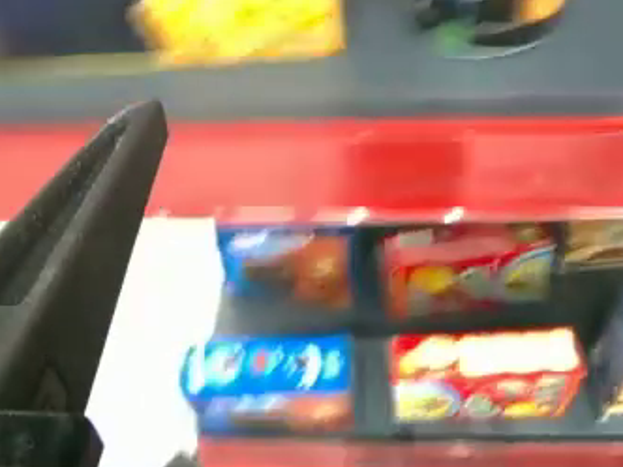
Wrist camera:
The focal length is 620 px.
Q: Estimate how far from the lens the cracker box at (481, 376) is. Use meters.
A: 0.461 m.
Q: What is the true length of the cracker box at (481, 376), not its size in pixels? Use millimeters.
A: 144 mm.
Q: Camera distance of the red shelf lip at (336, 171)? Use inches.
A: 9.1 in.
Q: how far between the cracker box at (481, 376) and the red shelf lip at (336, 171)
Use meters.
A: 0.296 m.
